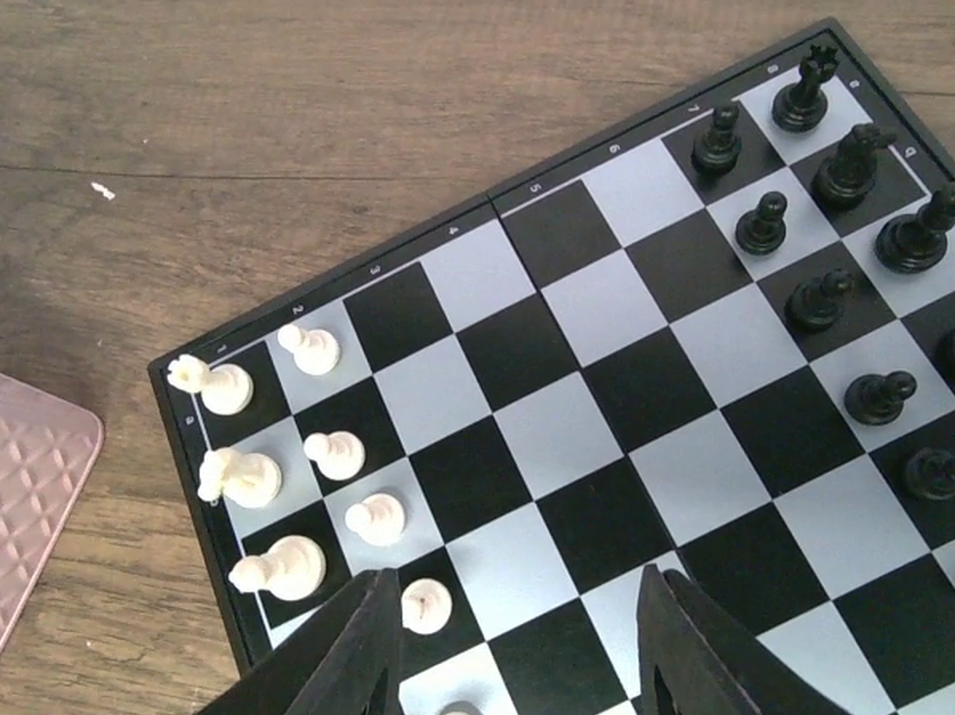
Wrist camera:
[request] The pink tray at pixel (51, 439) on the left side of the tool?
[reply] yes
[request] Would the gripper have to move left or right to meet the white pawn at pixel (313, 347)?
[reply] left
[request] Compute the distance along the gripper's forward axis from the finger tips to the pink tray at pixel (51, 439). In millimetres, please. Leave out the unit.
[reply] 118
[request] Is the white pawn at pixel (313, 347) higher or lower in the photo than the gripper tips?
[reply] higher
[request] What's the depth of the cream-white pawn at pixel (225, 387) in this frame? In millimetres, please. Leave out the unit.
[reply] 212
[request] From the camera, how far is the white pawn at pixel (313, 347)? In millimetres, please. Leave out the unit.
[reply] 211
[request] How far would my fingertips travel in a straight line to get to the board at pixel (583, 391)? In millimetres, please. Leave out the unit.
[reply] 115
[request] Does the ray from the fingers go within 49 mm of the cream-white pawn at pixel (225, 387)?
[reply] no
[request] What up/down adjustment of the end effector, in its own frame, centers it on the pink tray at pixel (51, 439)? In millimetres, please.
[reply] 41 down
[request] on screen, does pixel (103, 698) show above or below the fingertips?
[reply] below
